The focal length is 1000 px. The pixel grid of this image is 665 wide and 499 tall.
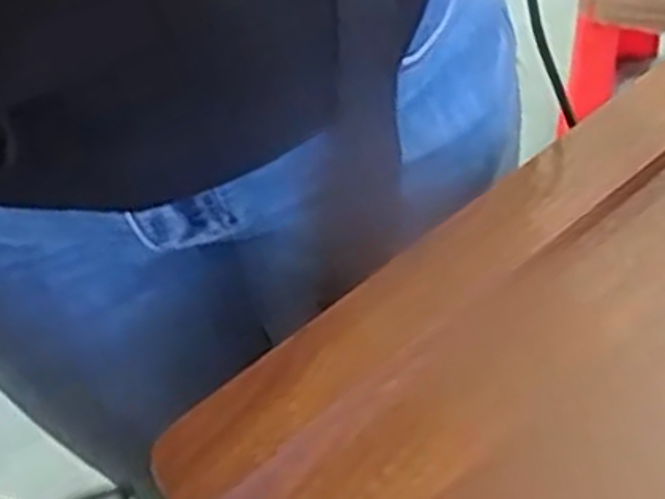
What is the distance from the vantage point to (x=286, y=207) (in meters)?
0.481

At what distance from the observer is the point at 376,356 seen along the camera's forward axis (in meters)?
0.415

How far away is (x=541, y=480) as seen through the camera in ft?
1.240

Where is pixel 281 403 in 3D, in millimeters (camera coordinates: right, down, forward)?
(-19, 61, 406)

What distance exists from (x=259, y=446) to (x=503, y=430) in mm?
96

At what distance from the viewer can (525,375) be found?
16.04 inches

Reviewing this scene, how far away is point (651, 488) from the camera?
0.368 metres

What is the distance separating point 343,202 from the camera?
0.500m

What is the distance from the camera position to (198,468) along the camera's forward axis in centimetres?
39.3

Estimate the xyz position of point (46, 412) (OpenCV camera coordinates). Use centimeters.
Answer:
(-16.2, 9.3, 59.8)

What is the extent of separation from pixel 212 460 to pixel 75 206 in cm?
11.2

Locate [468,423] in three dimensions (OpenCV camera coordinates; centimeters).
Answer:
(5.5, 6.9, 39.5)

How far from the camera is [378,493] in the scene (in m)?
0.383

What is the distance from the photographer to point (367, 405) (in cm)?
40.3
